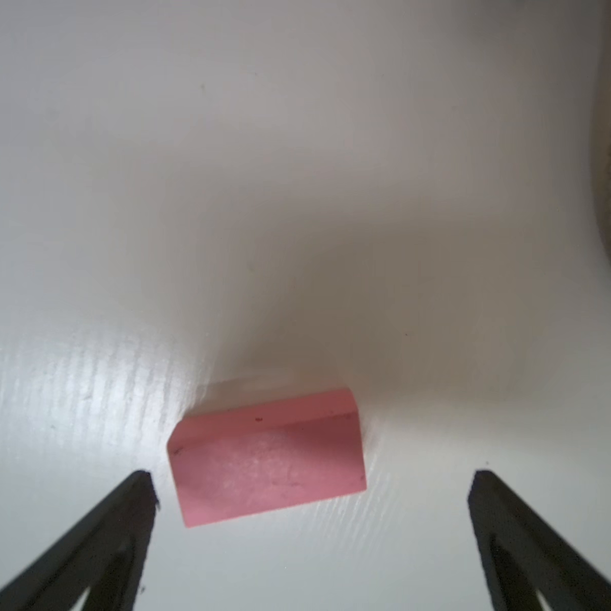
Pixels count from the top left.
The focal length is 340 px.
Right or left: which way to slide the gripper toward the pink block at (267, 457)? Format: JSON
Answer:
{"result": "left"}
Ignoring left-right and up-down, how far ahead of the fingers along the gripper's axis is the pink block at (267, 457) in cm? Format: JSON
Answer:
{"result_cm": 1.2}
